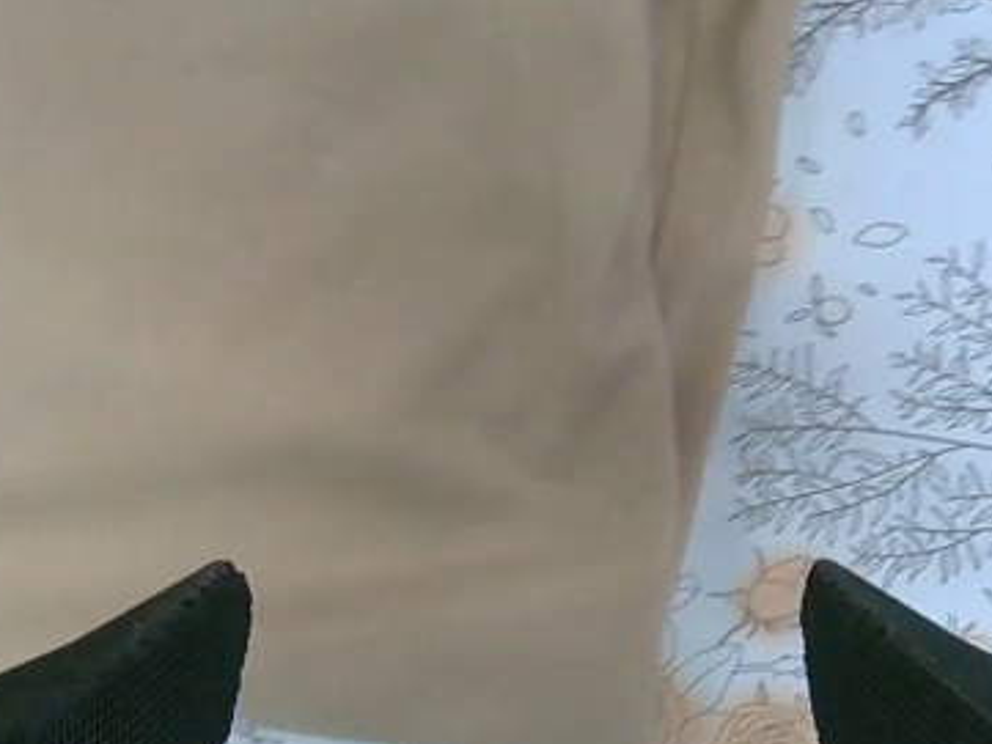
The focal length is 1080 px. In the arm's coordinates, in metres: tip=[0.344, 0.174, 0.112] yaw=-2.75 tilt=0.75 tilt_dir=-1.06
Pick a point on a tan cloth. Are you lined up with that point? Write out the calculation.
Tan cloth: at (179, 171)
Where the gripper would land if lowered straight down: (570, 482)
Error right in the picture ≈ -0.088 m
Error up in the picture ≈ 0.068 m
Picture right, in the arm's axes = (cos(yaw), sin(yaw)) = (cos(-2.75), sin(-2.75)) = (-0.924, -0.382)
Picture up, in the arm's axes = (-sin(yaw), cos(yaw)) = (0.382, -0.924)
Move = error right × picture right + error up × picture up = -0.088 × (-0.924, -0.382) + 0.068 × (0.382, -0.924) = (0.107, -0.029) m
New position = tip + move = (0.344, 0.174) + (0.107, -0.029) = (0.451, 0.145) m
Distance to move = √(0.107² + (-0.029)²) = 0.111 m
Lined up (within 0.02 m)? 0.111 ≥ 0.02, so no
